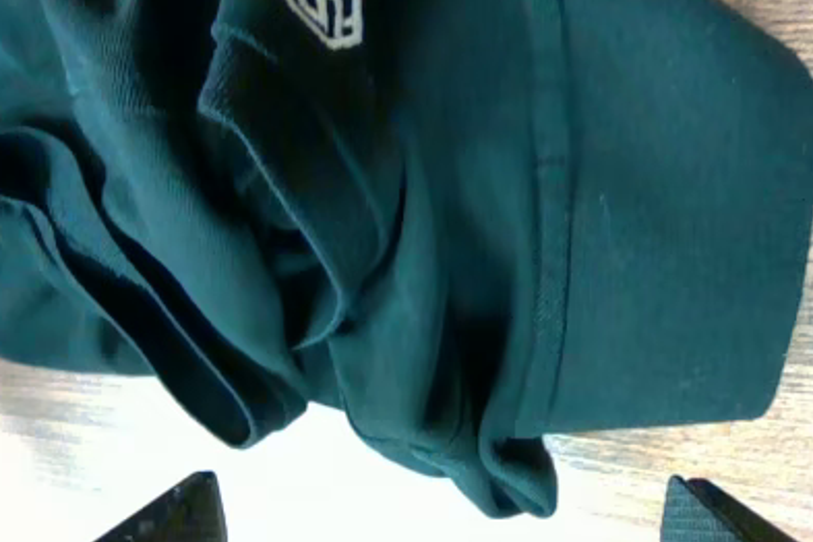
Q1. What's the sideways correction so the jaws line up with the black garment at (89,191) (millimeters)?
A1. For the fingers to line up with the black garment at (89,191), the hand should shift 116 mm left.

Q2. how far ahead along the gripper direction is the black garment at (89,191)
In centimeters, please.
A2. Along where the gripper points, the separation between its tips and the black garment at (89,191) is 12.7 cm.

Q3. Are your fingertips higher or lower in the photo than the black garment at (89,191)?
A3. In the photo, the fingertips appear lower than the black garment at (89,191).

